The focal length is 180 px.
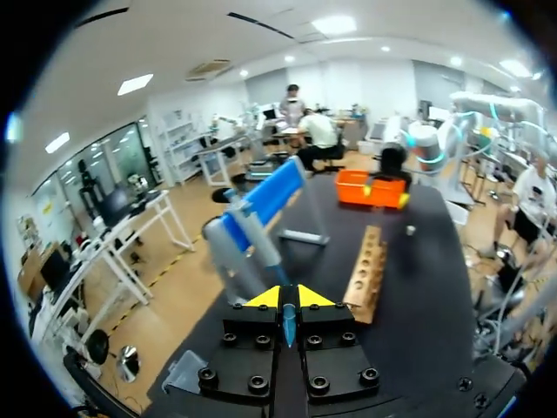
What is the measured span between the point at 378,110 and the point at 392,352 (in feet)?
17.711

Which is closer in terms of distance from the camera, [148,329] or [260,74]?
[148,329]

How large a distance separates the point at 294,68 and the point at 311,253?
19.437 feet

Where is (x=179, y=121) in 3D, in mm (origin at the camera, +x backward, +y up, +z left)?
(-3594, 2422, 2708)

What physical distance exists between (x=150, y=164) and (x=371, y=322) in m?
6.139

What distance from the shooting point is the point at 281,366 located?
0.939 ft

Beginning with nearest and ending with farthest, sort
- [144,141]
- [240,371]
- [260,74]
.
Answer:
[240,371], [144,141], [260,74]

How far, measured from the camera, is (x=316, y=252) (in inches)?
21.31

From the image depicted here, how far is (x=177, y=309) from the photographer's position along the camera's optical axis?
1.235 m

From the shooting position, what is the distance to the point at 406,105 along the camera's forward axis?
3.551 metres

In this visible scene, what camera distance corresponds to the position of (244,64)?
10.357ft

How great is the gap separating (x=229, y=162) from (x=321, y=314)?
4.836m

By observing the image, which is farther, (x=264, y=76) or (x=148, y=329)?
(x=264, y=76)

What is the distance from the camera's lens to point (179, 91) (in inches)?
132.10

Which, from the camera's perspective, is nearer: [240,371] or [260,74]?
[240,371]

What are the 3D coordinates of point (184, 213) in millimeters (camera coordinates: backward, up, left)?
(-2649, 68, 1651)

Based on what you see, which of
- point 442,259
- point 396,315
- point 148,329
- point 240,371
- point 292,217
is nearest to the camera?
point 240,371

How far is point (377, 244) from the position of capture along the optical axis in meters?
0.410

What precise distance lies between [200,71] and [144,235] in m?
3.656

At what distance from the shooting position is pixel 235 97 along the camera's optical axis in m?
5.040

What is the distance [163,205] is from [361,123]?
4.514 metres

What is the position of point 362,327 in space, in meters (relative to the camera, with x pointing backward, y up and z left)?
(-0.326, -0.238, -0.162)

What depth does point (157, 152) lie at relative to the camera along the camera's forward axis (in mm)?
3579
